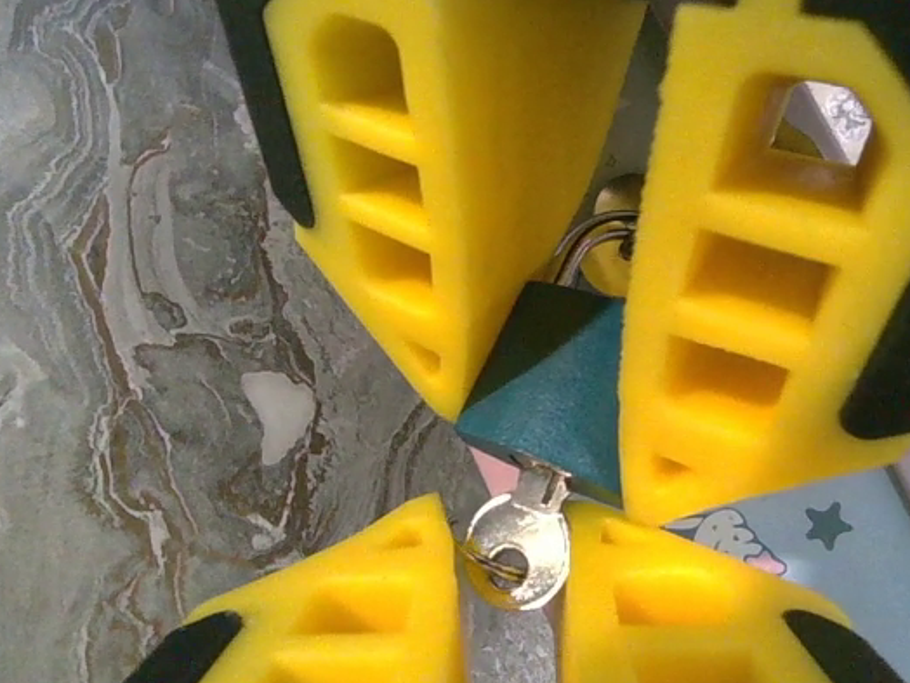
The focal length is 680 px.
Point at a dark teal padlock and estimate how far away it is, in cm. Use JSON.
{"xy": [544, 383], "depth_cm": 9.2}
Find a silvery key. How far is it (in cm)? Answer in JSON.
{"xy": [514, 551], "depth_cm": 8.7}
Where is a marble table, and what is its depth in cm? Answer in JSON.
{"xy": [122, 299], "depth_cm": 14.0}
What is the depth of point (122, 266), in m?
0.143
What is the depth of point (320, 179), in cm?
7.9
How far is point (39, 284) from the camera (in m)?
0.130
